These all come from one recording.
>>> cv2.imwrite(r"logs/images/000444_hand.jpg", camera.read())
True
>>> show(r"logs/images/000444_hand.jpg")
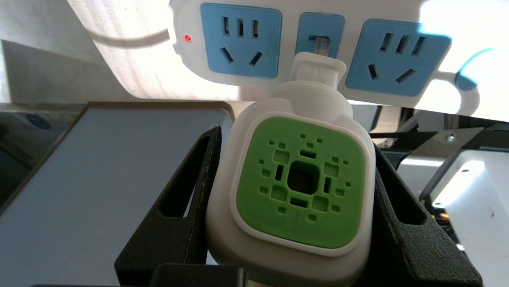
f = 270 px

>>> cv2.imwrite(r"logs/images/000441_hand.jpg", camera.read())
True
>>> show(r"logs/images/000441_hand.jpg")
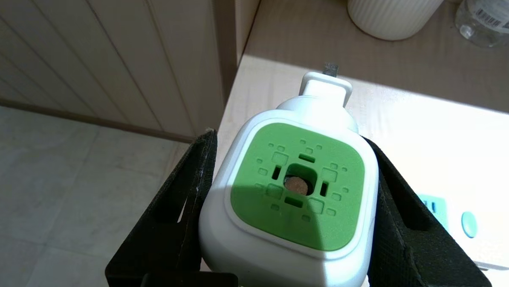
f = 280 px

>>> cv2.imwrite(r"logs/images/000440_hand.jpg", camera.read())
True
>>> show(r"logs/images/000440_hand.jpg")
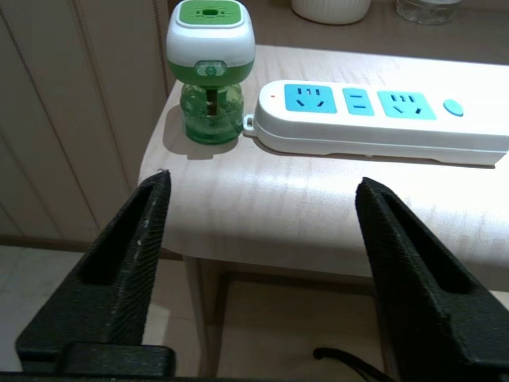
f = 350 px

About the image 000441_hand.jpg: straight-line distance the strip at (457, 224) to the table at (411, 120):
11 cm
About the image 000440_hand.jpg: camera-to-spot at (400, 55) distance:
36 cm
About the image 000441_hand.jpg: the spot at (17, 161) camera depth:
107 cm
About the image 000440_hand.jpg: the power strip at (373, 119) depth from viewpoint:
23 cm
